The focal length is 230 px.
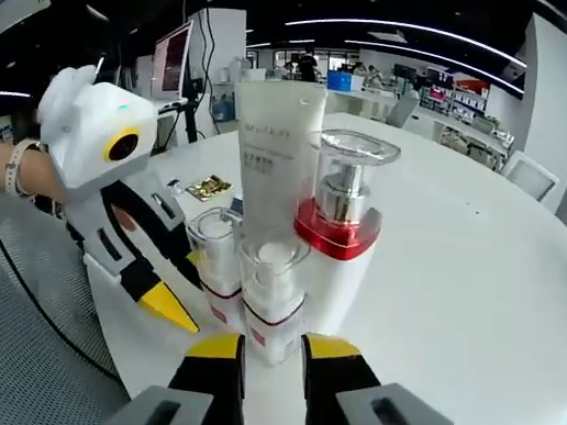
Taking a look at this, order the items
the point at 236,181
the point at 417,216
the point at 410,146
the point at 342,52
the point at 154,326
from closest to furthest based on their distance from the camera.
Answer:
the point at 154,326, the point at 417,216, the point at 236,181, the point at 410,146, the point at 342,52

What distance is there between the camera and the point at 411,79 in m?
3.944

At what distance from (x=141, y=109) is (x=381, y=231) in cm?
30.9

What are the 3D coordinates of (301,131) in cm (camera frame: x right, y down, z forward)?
(0.9, -3.9, 10.5)

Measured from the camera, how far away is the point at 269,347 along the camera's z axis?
129mm

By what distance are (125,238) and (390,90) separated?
5861 millimetres

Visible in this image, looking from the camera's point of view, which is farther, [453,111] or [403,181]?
[453,111]

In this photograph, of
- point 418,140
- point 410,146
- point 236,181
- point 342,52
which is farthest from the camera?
point 342,52

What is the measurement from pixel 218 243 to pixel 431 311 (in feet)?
0.746

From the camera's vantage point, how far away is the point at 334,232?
9.9 centimetres

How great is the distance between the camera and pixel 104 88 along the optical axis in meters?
0.099

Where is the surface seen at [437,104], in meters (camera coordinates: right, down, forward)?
(3.182, -2.295, 3.626)

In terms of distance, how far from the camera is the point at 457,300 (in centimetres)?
20.2

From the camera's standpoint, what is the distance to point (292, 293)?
0.103 metres

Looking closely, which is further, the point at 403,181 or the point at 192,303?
the point at 403,181

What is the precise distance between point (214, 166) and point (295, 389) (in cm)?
43.7

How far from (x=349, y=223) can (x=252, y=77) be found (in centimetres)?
401.3

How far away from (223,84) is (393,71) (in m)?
3.754

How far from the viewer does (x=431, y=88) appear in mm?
3541

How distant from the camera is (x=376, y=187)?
415mm

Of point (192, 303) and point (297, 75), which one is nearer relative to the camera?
point (192, 303)

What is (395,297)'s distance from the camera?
21.4 centimetres

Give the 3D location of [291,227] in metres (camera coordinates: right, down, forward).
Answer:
(0.004, 0.008, 0.118)
